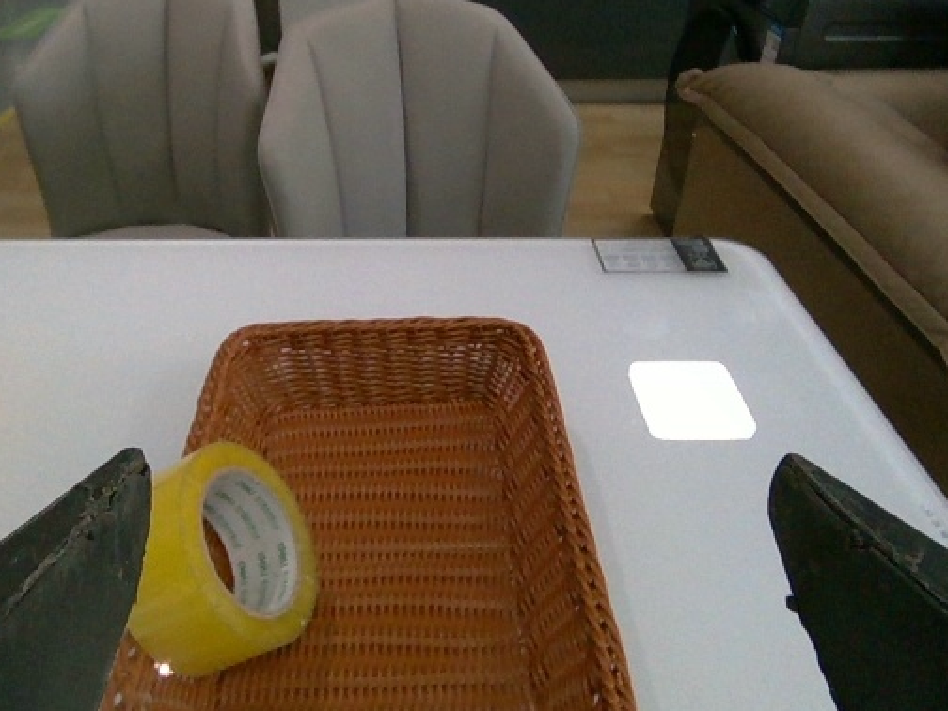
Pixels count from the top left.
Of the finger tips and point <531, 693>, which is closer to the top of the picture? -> The finger tips
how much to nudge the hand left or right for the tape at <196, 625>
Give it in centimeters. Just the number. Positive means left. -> 10.4
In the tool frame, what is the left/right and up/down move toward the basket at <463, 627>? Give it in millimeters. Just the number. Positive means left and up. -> [-29, -305]
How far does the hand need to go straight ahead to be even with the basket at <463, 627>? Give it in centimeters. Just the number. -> 20.3
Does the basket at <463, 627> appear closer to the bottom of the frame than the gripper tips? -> Yes
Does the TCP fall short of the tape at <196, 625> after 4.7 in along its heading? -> Yes
